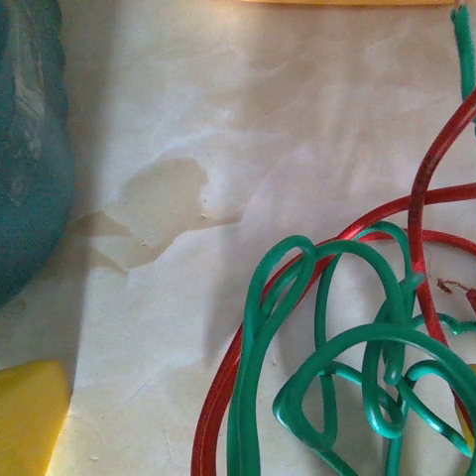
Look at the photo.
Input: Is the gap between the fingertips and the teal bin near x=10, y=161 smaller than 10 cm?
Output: yes
